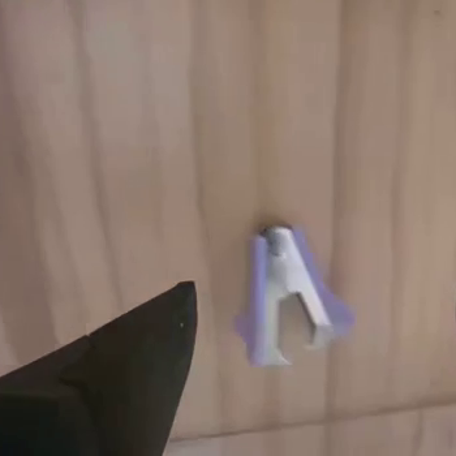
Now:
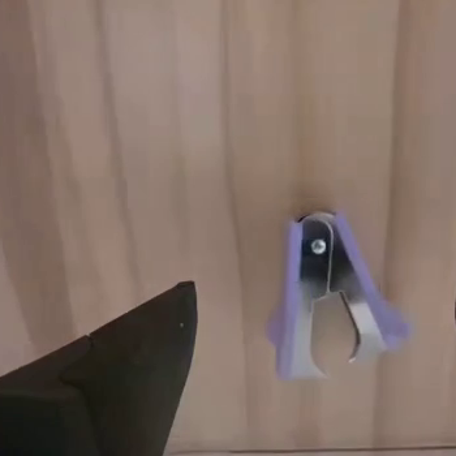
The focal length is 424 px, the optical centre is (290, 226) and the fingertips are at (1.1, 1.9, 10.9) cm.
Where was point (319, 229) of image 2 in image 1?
[281, 237]
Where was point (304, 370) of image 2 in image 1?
[271, 358]
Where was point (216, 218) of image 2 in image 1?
[189, 229]
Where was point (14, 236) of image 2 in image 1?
out of view
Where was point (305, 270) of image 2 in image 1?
[270, 272]
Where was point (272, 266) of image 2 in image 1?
[239, 271]
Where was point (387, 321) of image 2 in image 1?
[336, 313]
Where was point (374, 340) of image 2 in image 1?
[326, 329]
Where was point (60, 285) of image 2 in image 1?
[41, 291]
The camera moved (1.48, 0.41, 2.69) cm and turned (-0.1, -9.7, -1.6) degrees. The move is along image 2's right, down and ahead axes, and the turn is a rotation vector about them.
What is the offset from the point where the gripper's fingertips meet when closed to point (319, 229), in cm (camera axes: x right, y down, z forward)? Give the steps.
Same point in image 1: (281, 237)
Lens distortion: small
With the camera's turn undone = (281, 237) rotated by (0.1, 9.7, 1.6) degrees = (353, 237)
Disparity in x = 353 - 319 = 34 px
Pixels from centre = 353 - 290 = 63 px
Depth = (focal length × move right - pixels from centre × move ahead) / disparity = (424 × 1.48 - 63 × 2.69) / 34 = (627.52 - 169.47) / 34 = 458.05 / 34 = 13.5 cm
Right of the camera = (x - centre x) × depth / focal length = (319 - 290) × 13.5 / 424 = 0.9 cm
Down from the camera = (y - centre y) × depth / focal length = (229 - 226) × 13.5 / 424 = 0.1 cm
Offset = (right, down, depth) - fingertips = (0.9, 0.1, 13.5) - (1.1, 1.9, 10.9) = (-0.2, -1.8, 2.6) cm
Is that point where the fingertips would close? no
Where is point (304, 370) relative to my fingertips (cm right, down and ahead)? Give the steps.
Same point in image 1: (271, 358)
Lens distortion: small
With the camera's turn undone = (271, 358) rotated by (0.1, 9.7, 1.6) degrees = (339, 358)
Disparity in x = 339 - 304 = 35 px
Pixels from centre = 339 - 290 = 49 px
Depth = (focal length × move right - pixels from centre × move ahead) / disparity = (424 × 1.48 - 49 × 2.69) / 35 = (627.52 - 131.81) / 35 = 495.71 / 35 = 14.2 cm
Right of the camera = (x - centre x) × depth / focal length = (304 - 290) × 14.2 / 424 = 0.5 cm
Down from the camera = (y - centre y) × depth / focal length = (370 - 226) × 14.2 / 424 = 4.8 cm
Offset = (right, down, depth) - fingertips = (0.5, 4.8, 14.2) - (1.1, 1.9, 10.9) = (-0.6, 2.9, 3.3) cm
Is that point where the fingertips would close? no
